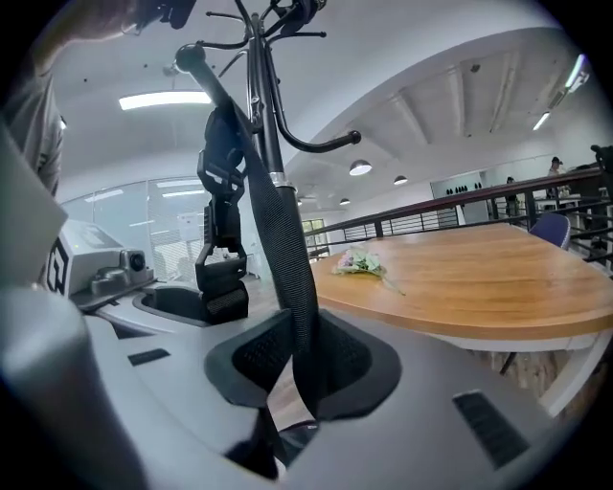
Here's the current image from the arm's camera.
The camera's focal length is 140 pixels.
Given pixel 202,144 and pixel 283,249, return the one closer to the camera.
Pixel 283,249
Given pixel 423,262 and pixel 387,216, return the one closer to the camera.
Pixel 423,262
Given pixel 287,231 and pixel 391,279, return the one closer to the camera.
Pixel 287,231
